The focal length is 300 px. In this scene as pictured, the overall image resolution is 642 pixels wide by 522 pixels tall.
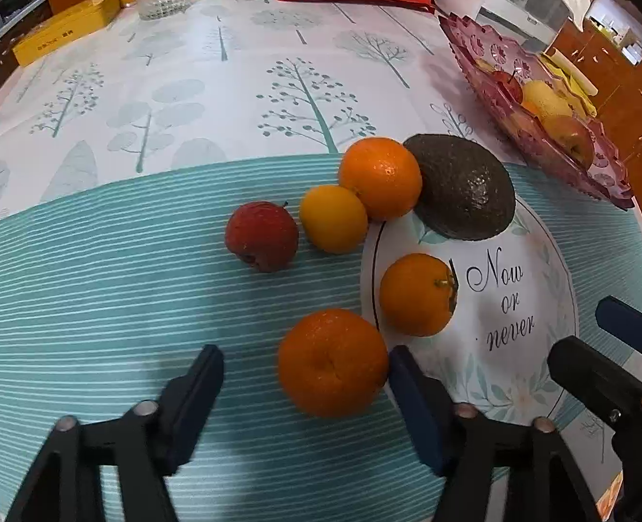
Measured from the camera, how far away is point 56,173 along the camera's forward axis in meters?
0.146

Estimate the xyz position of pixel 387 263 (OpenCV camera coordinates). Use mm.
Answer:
(37, 1, 161)

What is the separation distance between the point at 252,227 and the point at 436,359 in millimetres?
116

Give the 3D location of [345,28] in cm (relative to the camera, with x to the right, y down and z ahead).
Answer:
(3.6, -28.2, 27.5)

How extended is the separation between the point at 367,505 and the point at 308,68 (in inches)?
12.39

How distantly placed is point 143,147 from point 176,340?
13.2cm

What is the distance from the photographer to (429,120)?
220 mm

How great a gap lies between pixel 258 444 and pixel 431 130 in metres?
0.248

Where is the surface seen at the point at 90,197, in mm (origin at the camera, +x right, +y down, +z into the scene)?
(-147, -43, 145)

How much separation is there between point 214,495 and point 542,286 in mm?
252

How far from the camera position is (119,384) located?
0.112 meters

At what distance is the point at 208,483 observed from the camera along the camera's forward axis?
4.04 inches

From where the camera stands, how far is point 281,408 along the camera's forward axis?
0.124 m

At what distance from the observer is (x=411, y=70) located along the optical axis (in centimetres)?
25.4

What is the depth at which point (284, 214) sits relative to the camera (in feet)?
0.423

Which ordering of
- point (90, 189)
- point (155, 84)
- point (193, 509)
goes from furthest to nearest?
point (155, 84)
point (90, 189)
point (193, 509)

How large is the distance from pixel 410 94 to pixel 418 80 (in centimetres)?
3.7

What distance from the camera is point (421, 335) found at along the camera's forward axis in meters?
0.131

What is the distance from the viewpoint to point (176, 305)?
0.434 ft

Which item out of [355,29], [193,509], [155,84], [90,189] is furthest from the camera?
[355,29]

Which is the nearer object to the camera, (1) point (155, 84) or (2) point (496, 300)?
(2) point (496, 300)

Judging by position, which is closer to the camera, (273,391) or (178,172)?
(273,391)
